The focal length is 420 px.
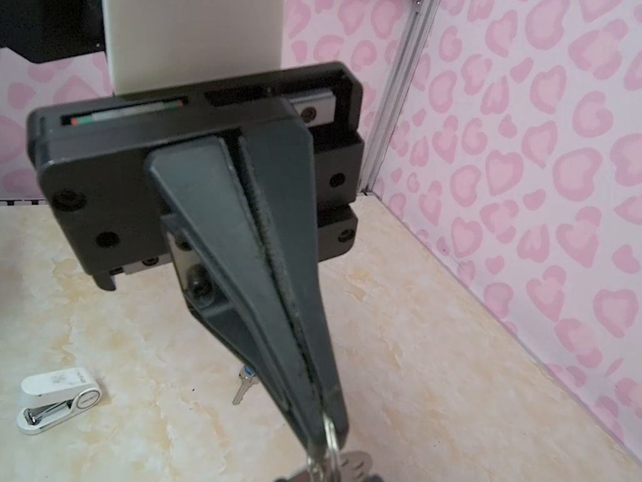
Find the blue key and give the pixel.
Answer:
(243, 387)

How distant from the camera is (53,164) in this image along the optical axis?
105mm

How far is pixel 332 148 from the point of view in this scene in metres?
0.153

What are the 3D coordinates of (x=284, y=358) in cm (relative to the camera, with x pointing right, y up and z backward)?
(-0.9, -2.6, -9.8)

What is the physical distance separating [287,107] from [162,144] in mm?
37

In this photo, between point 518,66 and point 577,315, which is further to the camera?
point 518,66

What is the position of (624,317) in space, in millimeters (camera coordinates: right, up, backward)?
(421, -100, -574)

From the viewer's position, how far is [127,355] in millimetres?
459

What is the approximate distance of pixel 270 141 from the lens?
0.118 metres

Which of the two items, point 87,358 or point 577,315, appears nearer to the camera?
point 87,358

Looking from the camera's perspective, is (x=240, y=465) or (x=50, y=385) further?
(x=240, y=465)

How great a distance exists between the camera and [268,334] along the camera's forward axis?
9.9 centimetres

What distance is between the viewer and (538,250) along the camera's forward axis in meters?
0.672

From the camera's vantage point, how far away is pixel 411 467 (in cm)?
44.4

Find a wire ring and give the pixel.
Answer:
[332, 444]

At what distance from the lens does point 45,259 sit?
1.769 ft

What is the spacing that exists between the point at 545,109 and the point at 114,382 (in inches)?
27.11

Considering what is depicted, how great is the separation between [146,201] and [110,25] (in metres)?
0.043

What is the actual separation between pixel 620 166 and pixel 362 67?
486 millimetres
